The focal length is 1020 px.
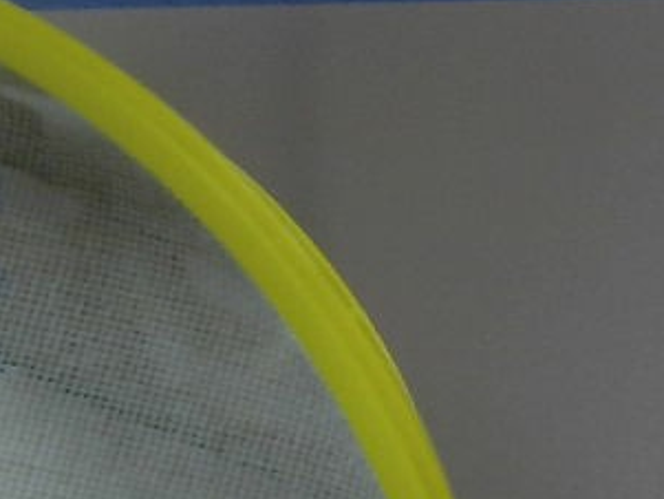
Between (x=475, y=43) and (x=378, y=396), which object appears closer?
(x=378, y=396)

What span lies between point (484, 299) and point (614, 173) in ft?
0.17

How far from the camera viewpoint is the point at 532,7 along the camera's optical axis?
0.993 ft

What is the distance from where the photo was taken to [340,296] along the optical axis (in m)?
0.13

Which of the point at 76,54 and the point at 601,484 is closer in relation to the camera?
the point at 76,54

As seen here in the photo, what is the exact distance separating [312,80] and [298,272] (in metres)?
0.19

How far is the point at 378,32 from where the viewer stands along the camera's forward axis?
1.002 feet

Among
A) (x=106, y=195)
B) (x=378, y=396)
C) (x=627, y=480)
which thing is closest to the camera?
(x=378, y=396)

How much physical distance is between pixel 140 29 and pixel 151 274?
167 millimetres

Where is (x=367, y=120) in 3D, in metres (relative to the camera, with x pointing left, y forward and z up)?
(-0.011, 0.304, 0.038)

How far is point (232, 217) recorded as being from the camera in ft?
0.41

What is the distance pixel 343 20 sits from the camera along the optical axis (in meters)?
0.31

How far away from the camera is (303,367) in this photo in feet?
0.51

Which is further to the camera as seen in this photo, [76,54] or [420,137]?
[420,137]

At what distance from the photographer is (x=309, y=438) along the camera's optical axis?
0.516ft

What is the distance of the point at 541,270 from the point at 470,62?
6.5 cm

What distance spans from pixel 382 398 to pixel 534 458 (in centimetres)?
18.6

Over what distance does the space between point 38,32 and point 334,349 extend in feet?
0.17

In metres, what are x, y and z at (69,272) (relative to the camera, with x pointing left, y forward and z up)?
(0.041, 0.161, -0.004)

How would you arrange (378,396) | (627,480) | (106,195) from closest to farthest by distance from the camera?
(378,396), (106,195), (627,480)

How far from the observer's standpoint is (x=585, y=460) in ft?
0.98

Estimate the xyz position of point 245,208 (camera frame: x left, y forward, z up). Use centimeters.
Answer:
(1.0, 12.6, 0.5)

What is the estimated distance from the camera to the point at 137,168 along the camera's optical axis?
155 millimetres
